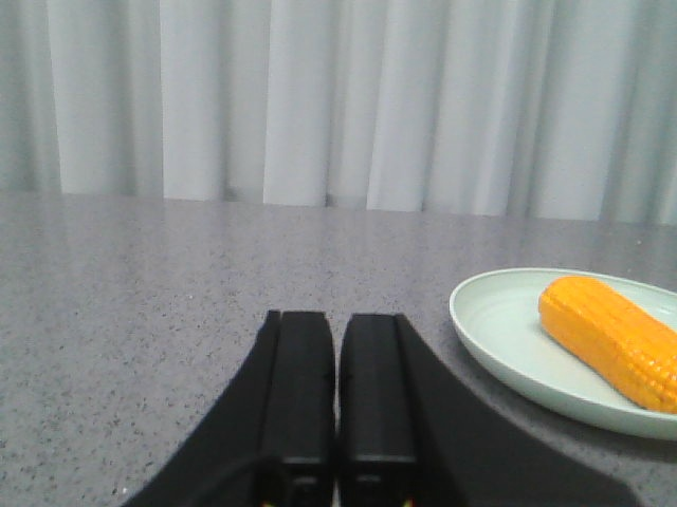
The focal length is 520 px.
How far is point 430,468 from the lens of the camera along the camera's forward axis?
7.1 centimetres

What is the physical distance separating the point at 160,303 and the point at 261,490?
34.3cm

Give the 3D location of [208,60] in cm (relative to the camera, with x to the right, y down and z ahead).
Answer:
(-16.5, -21.5, 66.0)

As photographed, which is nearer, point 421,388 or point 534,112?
point 421,388

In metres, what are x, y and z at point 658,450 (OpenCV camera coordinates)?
(0.159, 0.110, 0.259)

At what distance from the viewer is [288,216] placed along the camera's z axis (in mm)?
659

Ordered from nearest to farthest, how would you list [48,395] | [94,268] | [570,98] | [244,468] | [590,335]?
[244,468] → [48,395] → [590,335] → [94,268] → [570,98]

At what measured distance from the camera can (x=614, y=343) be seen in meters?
0.299

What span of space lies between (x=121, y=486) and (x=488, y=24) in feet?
2.033

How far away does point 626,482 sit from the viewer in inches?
9.36

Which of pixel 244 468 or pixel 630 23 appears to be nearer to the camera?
pixel 244 468

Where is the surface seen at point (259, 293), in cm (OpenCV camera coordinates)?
(-6.5, 5.1, 42.0)

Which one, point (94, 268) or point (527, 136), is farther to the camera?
point (527, 136)

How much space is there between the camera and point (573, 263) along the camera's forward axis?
1.766ft

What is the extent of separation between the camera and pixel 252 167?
721 mm

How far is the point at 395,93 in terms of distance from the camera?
26.37 inches

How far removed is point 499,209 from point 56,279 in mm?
540

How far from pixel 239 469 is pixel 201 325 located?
0.308 m

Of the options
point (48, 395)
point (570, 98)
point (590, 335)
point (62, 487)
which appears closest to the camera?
point (62, 487)

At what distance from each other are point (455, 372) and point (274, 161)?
451mm

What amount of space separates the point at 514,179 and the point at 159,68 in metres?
0.494

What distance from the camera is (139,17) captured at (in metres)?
0.655

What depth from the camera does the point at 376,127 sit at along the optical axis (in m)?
0.689
